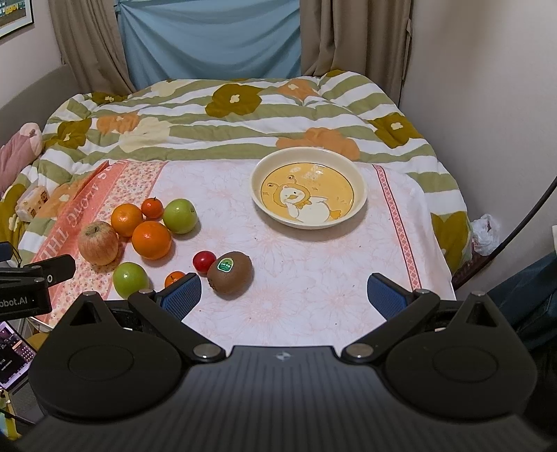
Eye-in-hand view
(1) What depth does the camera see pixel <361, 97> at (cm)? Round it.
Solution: 107
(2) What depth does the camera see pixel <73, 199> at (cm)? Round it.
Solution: 40
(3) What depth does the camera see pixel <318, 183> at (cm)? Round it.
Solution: 47
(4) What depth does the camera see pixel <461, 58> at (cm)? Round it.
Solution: 75
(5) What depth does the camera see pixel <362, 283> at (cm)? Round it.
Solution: 34
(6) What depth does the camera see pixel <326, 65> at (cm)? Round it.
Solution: 120
